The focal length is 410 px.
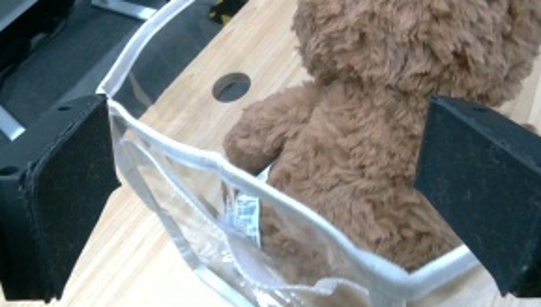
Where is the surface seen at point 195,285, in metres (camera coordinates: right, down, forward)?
(-0.067, 0.117, 0.363)

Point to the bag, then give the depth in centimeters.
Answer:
(238,180), 16.4 centimeters

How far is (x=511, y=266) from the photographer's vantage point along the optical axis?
0.080 metres

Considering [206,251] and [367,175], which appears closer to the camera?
[367,175]

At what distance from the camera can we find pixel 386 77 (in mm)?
202

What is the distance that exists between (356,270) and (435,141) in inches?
2.10

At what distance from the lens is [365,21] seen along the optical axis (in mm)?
196

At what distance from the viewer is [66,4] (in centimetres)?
209.6

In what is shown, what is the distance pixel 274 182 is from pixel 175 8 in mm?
158

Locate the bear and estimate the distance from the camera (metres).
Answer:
[395,77], 0.201 metres

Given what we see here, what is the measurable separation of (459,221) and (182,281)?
0.314 meters

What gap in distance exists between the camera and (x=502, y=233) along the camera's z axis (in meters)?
0.082

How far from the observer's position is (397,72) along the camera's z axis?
7.85 inches

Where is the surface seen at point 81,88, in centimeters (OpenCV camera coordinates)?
(-82.1, -28.0, 169.2)

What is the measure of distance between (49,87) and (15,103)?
0.571ft

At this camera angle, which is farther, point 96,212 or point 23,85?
point 23,85

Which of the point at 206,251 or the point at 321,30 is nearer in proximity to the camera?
the point at 321,30

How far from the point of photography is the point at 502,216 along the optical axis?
8.2 centimetres

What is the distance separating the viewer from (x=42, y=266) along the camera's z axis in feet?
0.233
